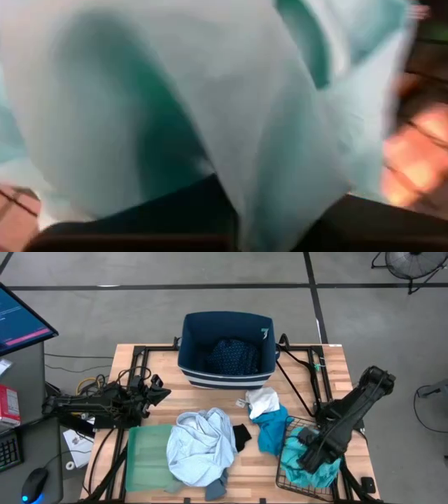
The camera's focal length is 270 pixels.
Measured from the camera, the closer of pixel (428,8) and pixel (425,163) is pixel (428,8).
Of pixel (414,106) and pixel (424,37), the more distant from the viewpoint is pixel (414,106).
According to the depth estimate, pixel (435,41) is 20.8 cm from the camera.
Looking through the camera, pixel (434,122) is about 25.2 cm away.
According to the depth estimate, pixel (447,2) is 19.6 cm from the camera.
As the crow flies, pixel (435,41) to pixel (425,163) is 13.5 cm.
